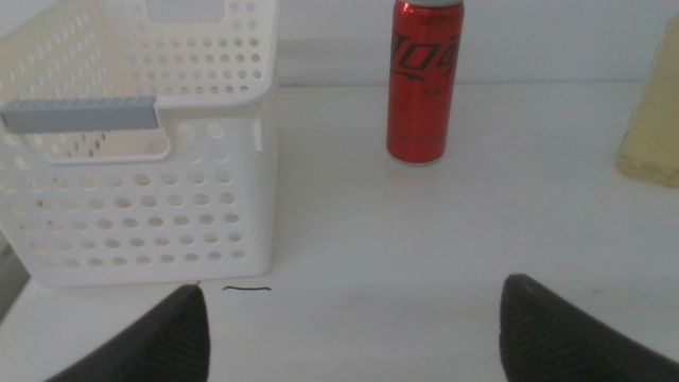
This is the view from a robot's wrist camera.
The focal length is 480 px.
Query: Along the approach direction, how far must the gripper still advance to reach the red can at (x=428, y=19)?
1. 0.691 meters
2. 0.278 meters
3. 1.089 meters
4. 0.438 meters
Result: 2
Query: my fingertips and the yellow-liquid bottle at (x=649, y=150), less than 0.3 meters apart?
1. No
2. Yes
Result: 1
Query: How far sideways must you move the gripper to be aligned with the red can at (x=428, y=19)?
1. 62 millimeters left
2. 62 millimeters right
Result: 2
